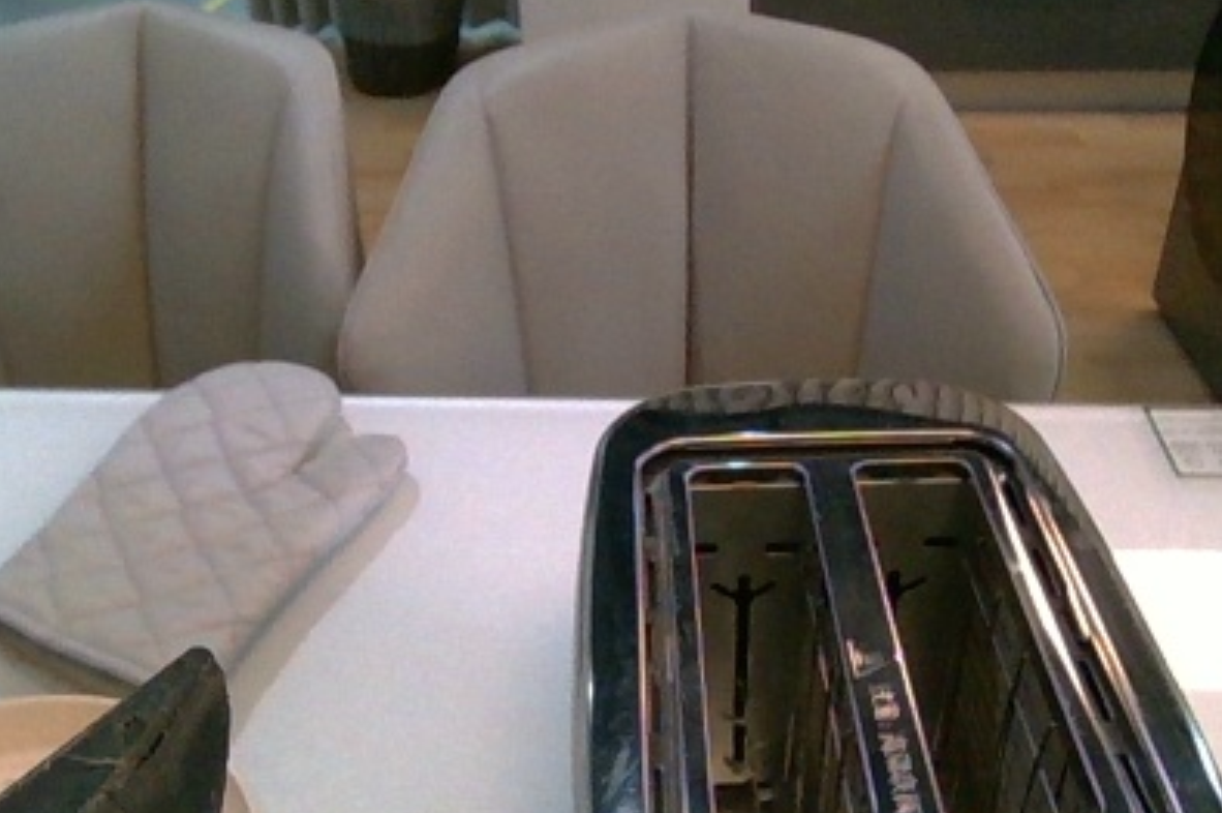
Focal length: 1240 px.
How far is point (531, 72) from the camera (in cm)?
88.2
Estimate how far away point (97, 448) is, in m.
0.752
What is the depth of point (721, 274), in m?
0.930
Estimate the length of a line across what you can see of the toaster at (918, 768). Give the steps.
Actual size ~ 15.2 cm
Opposite edges: (578, 768), (1214, 768)
Apparent size = 1214 - 578 = 636 px
